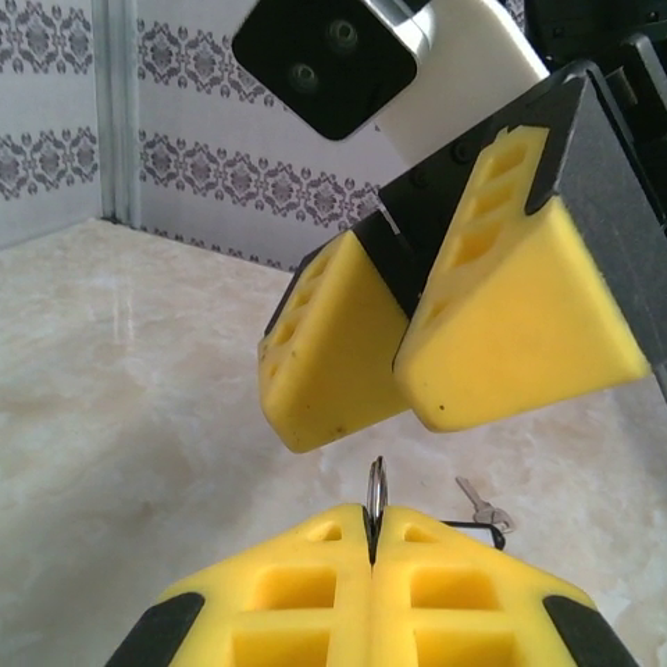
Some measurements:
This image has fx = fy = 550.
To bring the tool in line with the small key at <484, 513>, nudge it right.
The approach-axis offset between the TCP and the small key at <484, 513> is 204 mm.
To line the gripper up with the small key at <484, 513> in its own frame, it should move 74 mm right and 190 mm down.
